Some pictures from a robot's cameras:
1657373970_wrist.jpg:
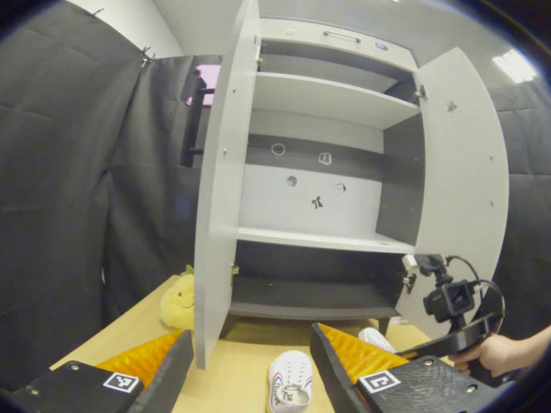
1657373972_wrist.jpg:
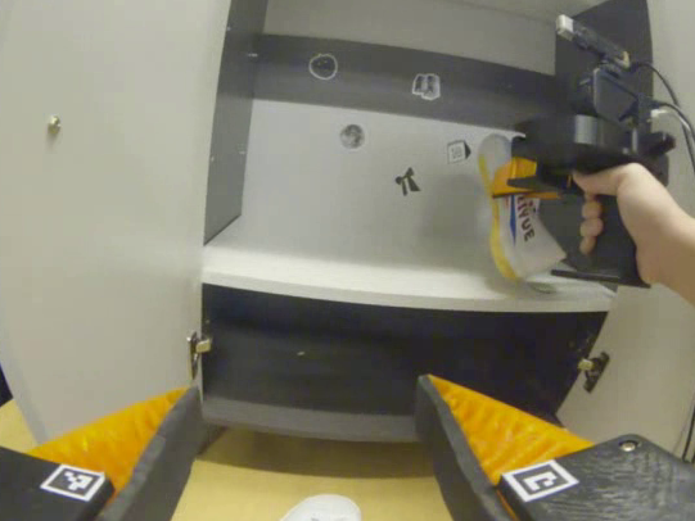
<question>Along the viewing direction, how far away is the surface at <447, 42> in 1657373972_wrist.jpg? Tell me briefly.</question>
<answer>Estimated at 58.7 cm.</answer>
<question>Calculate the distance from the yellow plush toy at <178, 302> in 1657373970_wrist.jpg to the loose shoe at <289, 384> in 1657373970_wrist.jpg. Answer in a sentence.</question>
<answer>My estimate is 37.0 cm.</answer>
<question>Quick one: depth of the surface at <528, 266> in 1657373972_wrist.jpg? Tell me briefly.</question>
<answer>Depth: 41.3 cm.</answer>
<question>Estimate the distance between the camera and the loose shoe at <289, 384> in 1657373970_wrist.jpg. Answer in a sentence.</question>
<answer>The depth is 31.0 cm.</answer>
